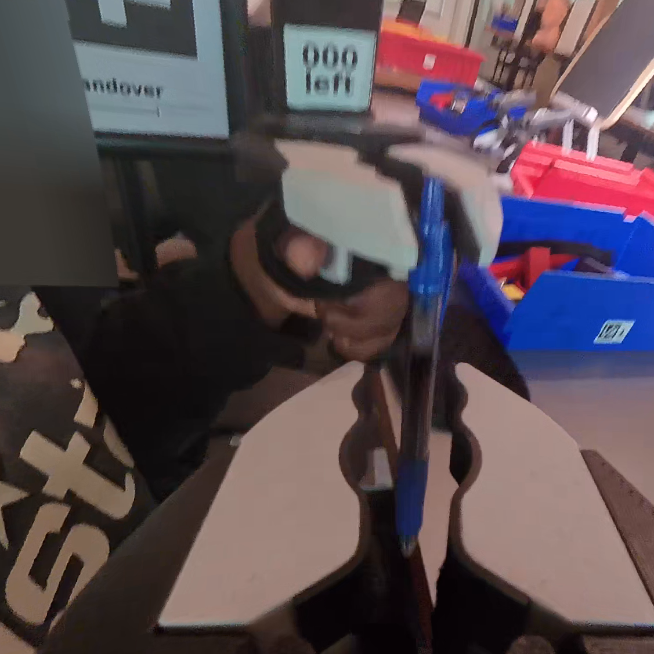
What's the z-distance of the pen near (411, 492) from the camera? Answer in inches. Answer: The pen near (411, 492) sits about 5 inches away.
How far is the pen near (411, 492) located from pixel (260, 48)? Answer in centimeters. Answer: 79 centimeters or so.
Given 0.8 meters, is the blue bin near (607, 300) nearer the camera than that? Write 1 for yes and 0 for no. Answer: 1
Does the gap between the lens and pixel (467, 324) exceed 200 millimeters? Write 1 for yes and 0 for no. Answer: 1
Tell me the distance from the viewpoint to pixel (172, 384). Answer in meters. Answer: It's about 0.36 meters away.
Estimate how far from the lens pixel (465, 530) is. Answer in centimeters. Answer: I'd say 7 centimeters.
